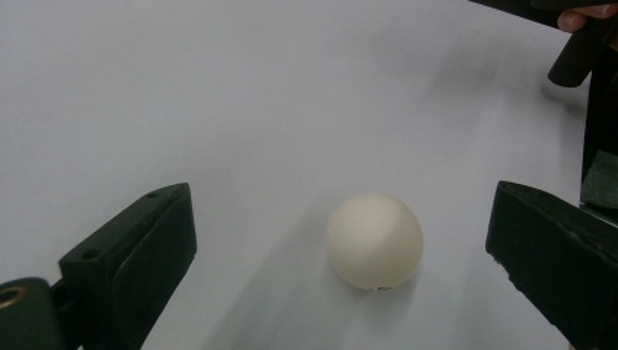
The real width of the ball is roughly 0.039 m.
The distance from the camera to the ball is 0.120 m.
